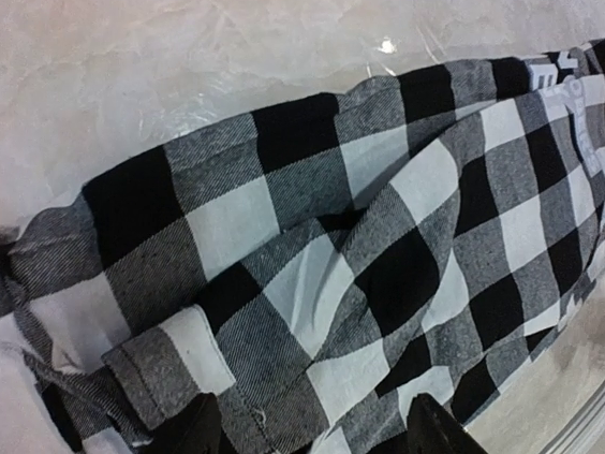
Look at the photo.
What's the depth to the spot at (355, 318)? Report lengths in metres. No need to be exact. 0.16 m
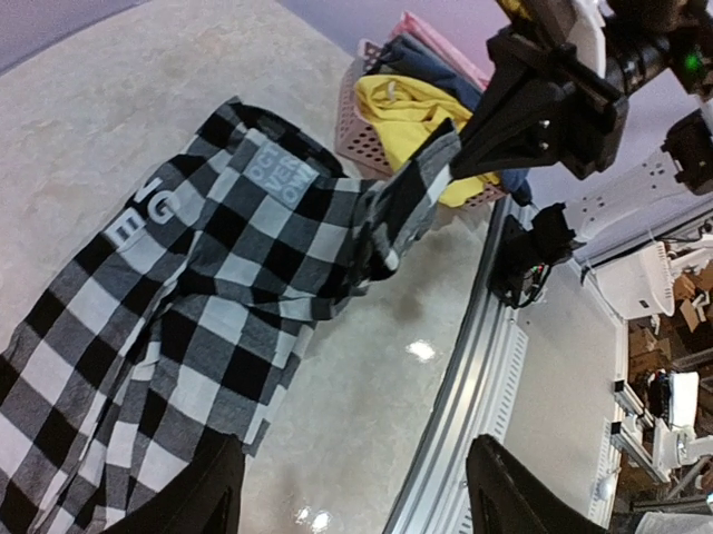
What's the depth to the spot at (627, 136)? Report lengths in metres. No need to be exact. 0.57 m
